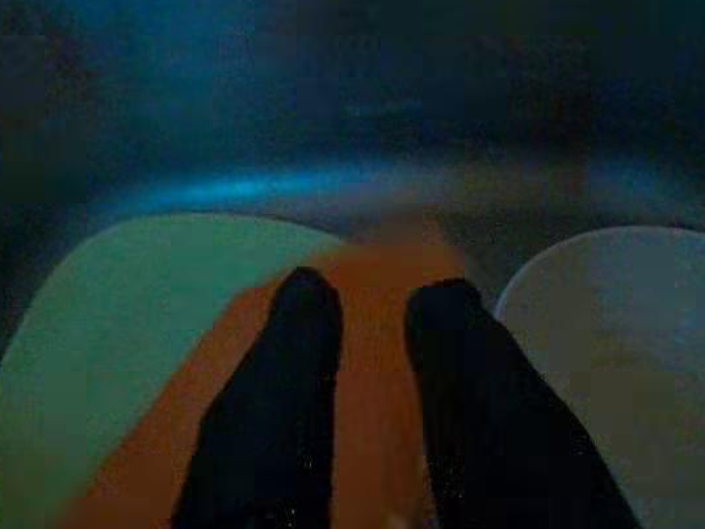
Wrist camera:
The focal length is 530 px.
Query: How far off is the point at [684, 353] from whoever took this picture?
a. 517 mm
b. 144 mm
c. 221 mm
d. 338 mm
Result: c.
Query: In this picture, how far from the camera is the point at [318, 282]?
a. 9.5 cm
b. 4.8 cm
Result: a.
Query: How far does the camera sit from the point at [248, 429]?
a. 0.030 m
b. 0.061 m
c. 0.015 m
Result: b.
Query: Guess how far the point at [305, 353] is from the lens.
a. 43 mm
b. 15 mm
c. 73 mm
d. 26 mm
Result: c.
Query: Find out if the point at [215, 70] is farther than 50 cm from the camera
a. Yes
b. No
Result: b.
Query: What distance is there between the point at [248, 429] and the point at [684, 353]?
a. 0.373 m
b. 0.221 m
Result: b.
